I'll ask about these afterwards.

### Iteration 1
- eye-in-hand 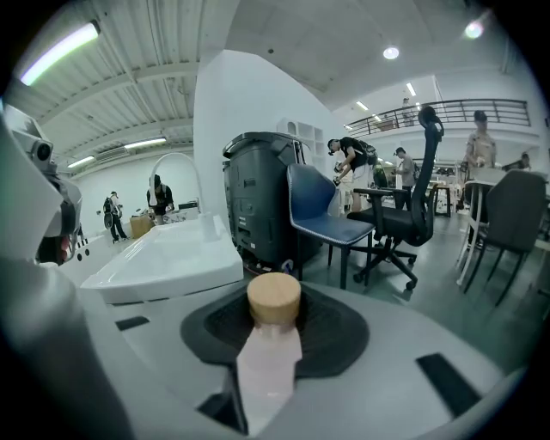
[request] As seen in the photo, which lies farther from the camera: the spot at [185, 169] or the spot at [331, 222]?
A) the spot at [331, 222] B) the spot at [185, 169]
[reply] B

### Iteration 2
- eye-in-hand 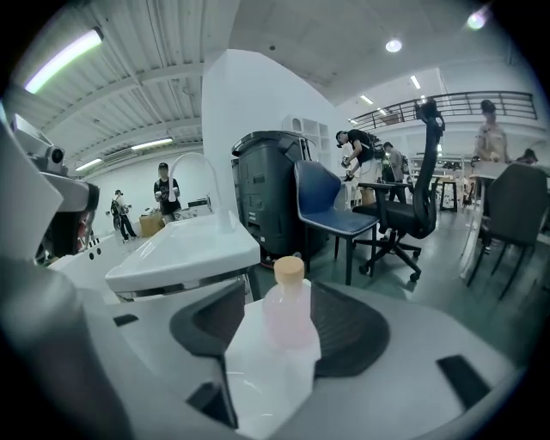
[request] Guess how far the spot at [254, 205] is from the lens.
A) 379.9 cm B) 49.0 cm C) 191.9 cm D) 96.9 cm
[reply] D
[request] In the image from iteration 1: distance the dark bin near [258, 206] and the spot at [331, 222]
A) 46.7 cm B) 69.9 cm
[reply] A
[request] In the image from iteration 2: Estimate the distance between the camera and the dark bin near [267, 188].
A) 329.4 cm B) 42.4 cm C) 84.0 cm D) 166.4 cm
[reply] C
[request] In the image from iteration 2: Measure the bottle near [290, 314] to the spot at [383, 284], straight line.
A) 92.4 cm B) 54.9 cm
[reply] A
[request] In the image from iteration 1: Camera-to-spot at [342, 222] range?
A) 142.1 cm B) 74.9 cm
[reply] B
